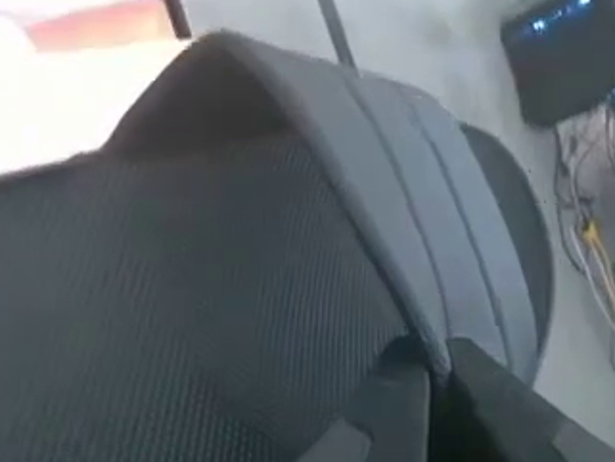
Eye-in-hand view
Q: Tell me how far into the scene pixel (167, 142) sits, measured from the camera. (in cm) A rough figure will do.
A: 14 cm
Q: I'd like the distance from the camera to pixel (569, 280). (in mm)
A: 2685 mm
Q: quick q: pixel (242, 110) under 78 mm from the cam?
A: nope
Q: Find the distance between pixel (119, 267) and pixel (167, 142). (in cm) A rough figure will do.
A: 3 cm
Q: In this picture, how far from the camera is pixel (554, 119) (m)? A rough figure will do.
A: 2.73 m
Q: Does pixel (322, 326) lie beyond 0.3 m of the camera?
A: nope
